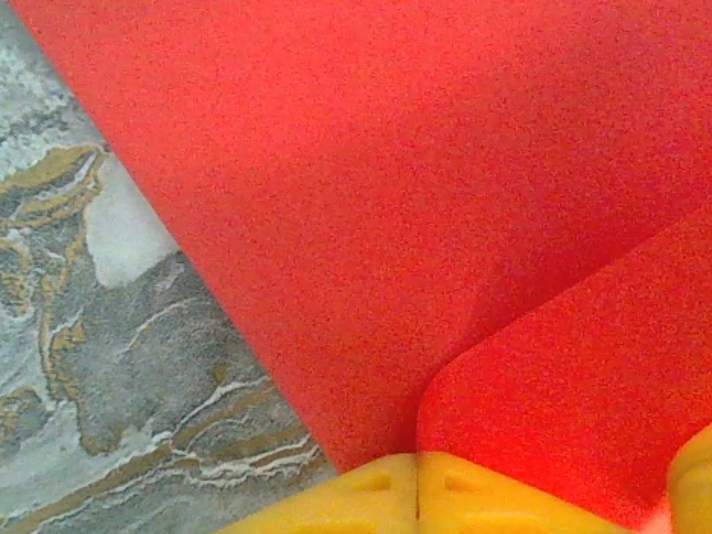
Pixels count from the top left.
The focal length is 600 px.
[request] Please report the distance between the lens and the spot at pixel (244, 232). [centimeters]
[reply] 8.8 centimeters
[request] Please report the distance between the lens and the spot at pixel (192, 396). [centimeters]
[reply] 8.9 centimeters
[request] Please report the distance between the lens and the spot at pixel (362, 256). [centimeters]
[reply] 9.0 centimeters
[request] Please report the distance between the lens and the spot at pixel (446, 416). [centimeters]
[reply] 9.3 centimeters
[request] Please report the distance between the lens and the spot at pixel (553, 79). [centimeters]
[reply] 9.4 centimeters
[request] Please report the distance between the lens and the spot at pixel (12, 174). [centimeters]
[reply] 8.3 centimeters
